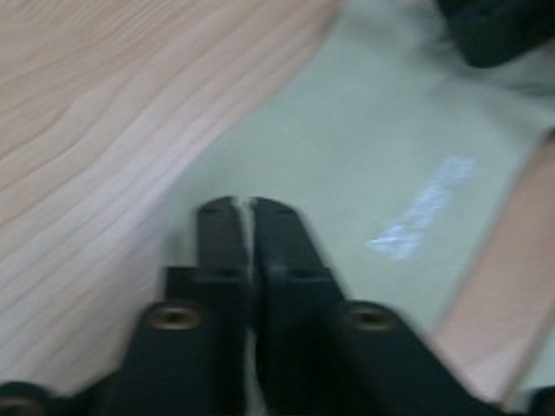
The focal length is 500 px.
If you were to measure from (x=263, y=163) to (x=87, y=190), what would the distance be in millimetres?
52

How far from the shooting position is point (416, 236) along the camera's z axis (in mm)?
152

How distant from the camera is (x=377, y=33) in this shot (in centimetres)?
18.9

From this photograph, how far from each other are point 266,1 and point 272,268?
14.9cm

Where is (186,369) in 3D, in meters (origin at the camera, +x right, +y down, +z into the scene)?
(-0.012, 0.020, 0.061)

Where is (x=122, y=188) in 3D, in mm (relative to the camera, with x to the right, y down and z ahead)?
(-45, -6, 138)

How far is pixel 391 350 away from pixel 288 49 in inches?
5.65

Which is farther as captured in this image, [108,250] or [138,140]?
[138,140]

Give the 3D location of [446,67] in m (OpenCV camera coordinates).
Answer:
(0.059, -0.050, 0.189)

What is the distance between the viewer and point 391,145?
0.17 m

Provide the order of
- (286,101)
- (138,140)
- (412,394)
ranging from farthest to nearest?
(286,101), (138,140), (412,394)

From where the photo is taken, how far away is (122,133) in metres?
0.15

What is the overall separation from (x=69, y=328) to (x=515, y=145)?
0.506 feet

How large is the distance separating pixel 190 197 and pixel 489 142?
104 mm

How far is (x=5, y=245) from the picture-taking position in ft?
0.39

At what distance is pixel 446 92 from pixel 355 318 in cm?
13.2

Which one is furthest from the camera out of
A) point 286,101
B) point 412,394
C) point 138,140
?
point 286,101

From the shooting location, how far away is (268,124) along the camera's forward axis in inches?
6.41

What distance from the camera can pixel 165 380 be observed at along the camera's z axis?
5.8cm

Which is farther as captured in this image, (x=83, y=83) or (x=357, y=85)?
(x=357, y=85)

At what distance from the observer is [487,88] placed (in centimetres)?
19.0

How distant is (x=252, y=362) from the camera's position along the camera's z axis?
0.282ft
